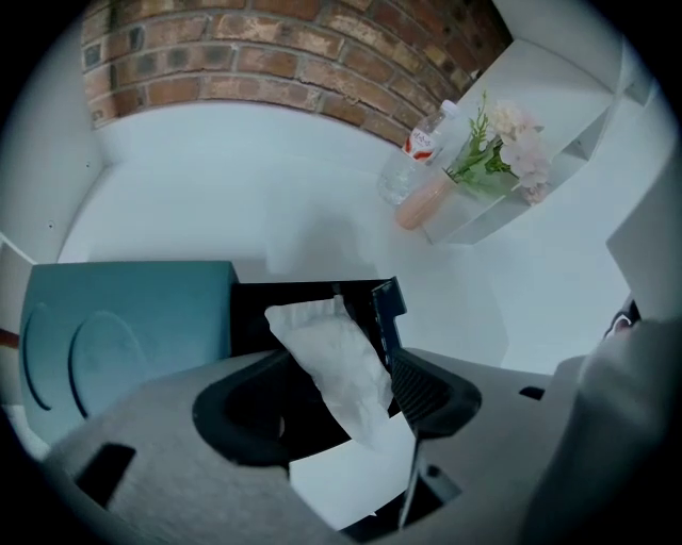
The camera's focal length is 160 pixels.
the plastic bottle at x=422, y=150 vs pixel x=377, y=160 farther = pixel x=377, y=160
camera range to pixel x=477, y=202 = 24 cm
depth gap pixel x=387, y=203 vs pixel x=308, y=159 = 5 cm
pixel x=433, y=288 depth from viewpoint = 29 cm
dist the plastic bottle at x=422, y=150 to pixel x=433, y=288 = 26 cm
